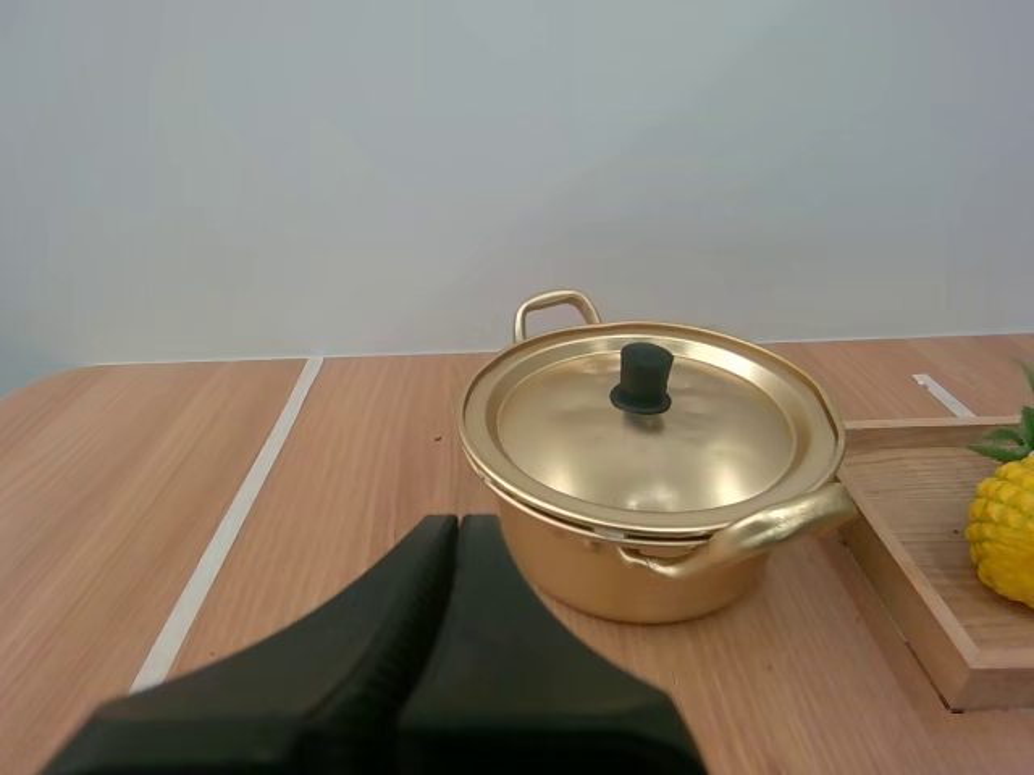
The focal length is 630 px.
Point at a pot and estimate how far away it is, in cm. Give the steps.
Pixel: (651, 456)
Edges: (461, 417), (834, 525)
Apparent size = sqrt((834 - 461)^2 + (525 - 417)^2) = 388 px
Actual size: about 16.0 cm
Distance from the camera = focal length * actual size / apparent size = 630 * 16.0 / 388 = 26.0 cm
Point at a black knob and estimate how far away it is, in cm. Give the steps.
Pixel: (640, 394)
Edges: (639, 412), (644, 343)
Apparent size = sqrt((644 - 639)^2 + (412 - 343)^2) = 69 px
Actual size: about 3.1 cm
Distance from the camera = focal length * actual size / apparent size = 630 * 3.1 / 69 = 28.3 cm
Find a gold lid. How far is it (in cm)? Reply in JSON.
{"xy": [748, 436], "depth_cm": 26.9}
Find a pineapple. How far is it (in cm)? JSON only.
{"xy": [999, 532], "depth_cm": 25.3}
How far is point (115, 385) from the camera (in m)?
0.471
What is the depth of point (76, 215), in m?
0.432
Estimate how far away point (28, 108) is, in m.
0.394
